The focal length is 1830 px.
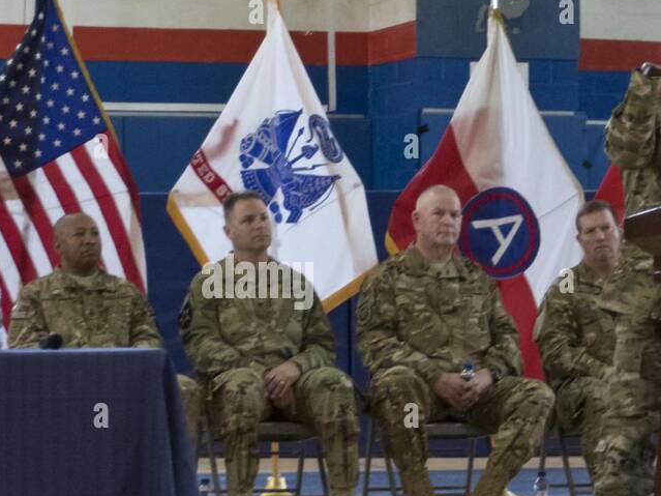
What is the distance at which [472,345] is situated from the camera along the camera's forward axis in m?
7.28

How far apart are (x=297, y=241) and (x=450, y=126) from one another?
3.54 ft

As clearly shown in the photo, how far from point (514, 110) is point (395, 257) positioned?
2540 mm

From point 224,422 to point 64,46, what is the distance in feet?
8.41

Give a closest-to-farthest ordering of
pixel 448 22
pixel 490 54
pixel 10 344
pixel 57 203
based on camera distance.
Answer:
1. pixel 10 344
2. pixel 57 203
3. pixel 490 54
4. pixel 448 22

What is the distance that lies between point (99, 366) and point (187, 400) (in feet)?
6.55

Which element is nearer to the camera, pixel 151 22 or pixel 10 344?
pixel 10 344

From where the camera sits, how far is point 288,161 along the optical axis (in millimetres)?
9184

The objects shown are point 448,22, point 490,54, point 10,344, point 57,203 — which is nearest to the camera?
point 10,344

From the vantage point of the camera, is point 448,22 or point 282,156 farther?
point 448,22

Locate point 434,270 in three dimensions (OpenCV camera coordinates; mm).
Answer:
(417, 91, 7334)

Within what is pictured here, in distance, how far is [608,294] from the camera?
18.2 feet

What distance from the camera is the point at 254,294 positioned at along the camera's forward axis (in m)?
7.18

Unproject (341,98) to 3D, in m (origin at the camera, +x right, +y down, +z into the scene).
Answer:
(0.08, -1.11, 13.68)

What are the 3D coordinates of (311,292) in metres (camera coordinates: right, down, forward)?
(-0.07, 0.18, 7.26)

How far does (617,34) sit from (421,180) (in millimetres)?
5932

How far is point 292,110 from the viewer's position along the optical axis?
9.35 meters

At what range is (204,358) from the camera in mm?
7033

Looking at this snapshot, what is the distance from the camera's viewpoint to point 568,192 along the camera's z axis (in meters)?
9.56

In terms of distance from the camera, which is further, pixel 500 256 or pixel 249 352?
pixel 500 256

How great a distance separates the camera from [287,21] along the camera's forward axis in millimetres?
13642

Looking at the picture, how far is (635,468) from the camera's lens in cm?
528

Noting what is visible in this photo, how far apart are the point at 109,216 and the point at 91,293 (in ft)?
4.89
